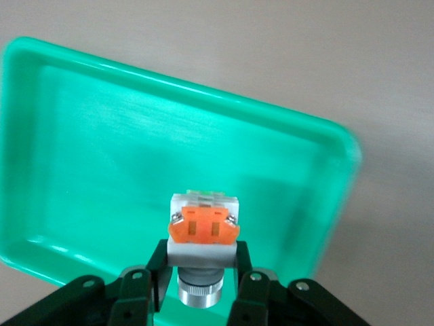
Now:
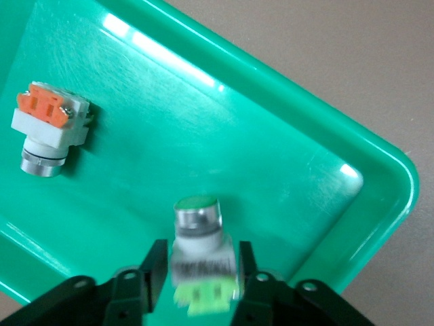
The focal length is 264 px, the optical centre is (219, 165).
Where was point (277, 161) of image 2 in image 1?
[257, 156]
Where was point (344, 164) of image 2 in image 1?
[308, 144]
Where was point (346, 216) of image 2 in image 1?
[322, 183]
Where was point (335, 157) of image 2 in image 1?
[299, 141]
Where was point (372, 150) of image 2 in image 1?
[318, 130]
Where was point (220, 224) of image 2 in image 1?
hidden
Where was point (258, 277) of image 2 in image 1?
on the gripper
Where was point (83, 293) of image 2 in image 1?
on the gripper
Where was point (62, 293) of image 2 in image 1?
on the gripper
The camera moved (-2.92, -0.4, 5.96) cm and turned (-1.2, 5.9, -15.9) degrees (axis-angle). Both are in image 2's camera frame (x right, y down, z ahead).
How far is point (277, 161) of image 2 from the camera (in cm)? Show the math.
In image 1: (257, 156)
Lens distortion: small
With the camera's turn undone = (257, 156) rotated by (1.2, -5.9, 15.9) degrees = (232, 158)
Shift in x = 232 − 277 = -45 px
Pixels from centre = 232 − 219 = 13 px
Depth = (focal length × move right − pixels from centre × move ahead) ÷ shift = (264 × (-2.92) − 13 × 5.96) ÷ (-45) = (-770.88 − 77.48) ÷ (-45) = -848.36 ÷ (-45) = 18.9 cm
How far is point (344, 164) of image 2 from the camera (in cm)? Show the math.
In image 1: (308, 144)
Lens distortion: small
With the camera's turn undone = (308, 144) rotated by (1.2, -5.9, 15.9) degrees = (282, 160)
Shift in x = 282 − 344 = -62 px
Pixels from centre = 282 − 219 = 63 px
Depth = (focal length × move right − pixels from centre × move ahead) ÷ shift = (264 × (-2.92) − 63 × 5.96) ÷ (-62) = (-770.88 − 375.48) ÷ (-62) = -1146.36 ÷ (-62) = 18.5 cm
